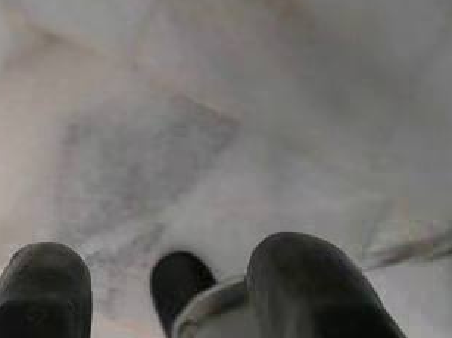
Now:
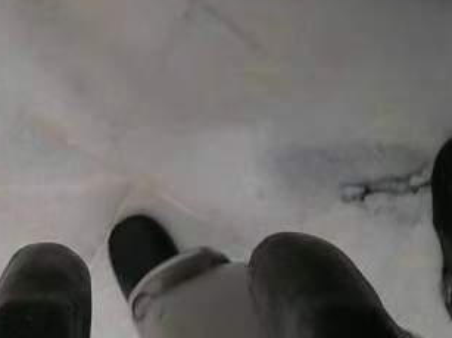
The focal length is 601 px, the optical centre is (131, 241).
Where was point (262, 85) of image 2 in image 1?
out of view
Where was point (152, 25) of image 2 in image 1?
[409, 44]
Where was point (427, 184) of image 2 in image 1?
out of view
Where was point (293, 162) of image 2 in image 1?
out of view
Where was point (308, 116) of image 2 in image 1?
out of view
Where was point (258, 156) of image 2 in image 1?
out of view
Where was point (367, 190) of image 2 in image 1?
out of view
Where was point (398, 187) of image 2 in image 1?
out of view
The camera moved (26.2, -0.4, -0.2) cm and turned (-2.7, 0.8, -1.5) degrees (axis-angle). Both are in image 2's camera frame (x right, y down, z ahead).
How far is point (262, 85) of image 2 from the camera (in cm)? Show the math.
In image 1: out of view, so can't triangulate
Estimated depth ≈ 61.1 cm
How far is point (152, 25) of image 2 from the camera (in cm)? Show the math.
In image 1: (409, 44)
Lens distortion: small
With the camera's turn undone = (409, 44) rotated by (2.7, -0.8, 1.5) degrees = (409, 21)
Parallax in x = 409 - 152 = 257 px
Pixels from centre = 409 - 131 = 278 px
Depth = (focal length * move right - pixels from centre * move ahead) / parallax = (601 * 26.2 - 278 * (-0.2)) / 257 = (15746.2 - (-55.6)) / 257 = 15801.8 / 257 = 61.5 cm
